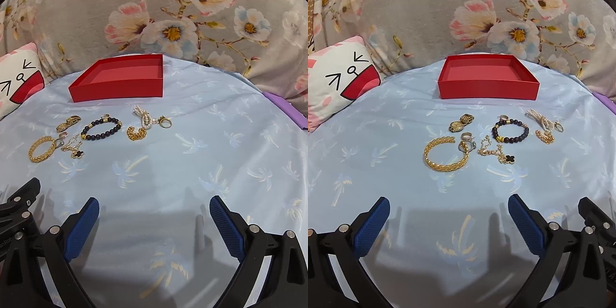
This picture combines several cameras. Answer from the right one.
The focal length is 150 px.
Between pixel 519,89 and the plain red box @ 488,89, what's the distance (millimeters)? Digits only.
74

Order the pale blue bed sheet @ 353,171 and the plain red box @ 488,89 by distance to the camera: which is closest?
pale blue bed sheet

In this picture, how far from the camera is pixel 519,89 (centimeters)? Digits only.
29.7

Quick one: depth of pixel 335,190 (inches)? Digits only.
5.8

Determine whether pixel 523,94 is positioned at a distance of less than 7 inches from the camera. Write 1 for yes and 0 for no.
0

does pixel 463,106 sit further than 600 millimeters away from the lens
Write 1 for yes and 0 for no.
0

